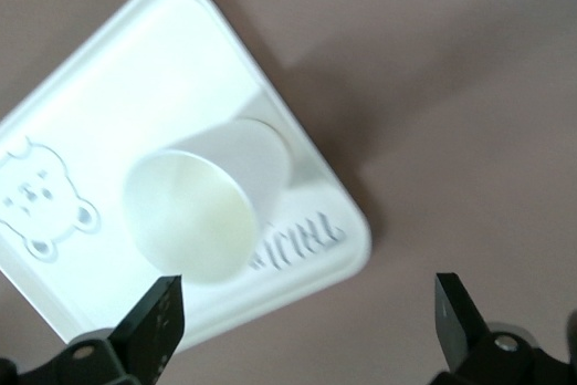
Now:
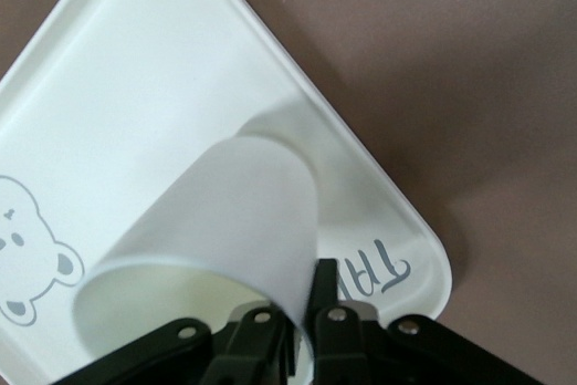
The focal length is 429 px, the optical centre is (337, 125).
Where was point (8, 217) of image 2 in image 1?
[41, 176]
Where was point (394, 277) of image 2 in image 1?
[333, 240]
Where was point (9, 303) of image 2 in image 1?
[34, 243]
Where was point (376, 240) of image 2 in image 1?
[321, 213]
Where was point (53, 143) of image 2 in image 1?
[84, 124]
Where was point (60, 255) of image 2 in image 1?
[81, 208]
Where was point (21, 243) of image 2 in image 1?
[50, 197]
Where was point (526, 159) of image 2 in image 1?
[424, 166]
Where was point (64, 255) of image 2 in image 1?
[84, 208]
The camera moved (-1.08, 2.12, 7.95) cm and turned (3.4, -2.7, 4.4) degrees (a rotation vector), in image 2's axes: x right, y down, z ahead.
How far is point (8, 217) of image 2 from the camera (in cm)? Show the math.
In image 1: (41, 176)
Lens distortion: small
Corrected for the turn = (41, 176) rotated by (-3.4, 2.7, -4.4) degrees = (73, 221)
Shift in x = 73 - 8 = 65 px
Pixels from centre = 73 - 337 = -264 px
Depth = (focal length * move right - pixels from centre * move ahead) / shift = (429 * (-1.08) - (-264) * 7.95) / 65 = (-463.32 - (-2098.8)) / 65 = 1635.48 / 65 = 25.2 cm
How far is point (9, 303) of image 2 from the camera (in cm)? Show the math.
In image 1: (34, 243)
Lens distortion: small
Corrected for the turn = (34, 243) rotated by (-3.4, 2.7, -4.4) degrees = (68, 289)
Shift in x = 68 - 9 = 59 px
Pixels from centre = 68 - 337 = -269 px
Depth = (focal length * move right - pixels from centre * move ahead) / shift = (429 * (-1.08) - (-269) * 7.95) / 59 = (-463.32 - (-2138.55)) / 59 = 1675.23 / 59 = 28.4 cm
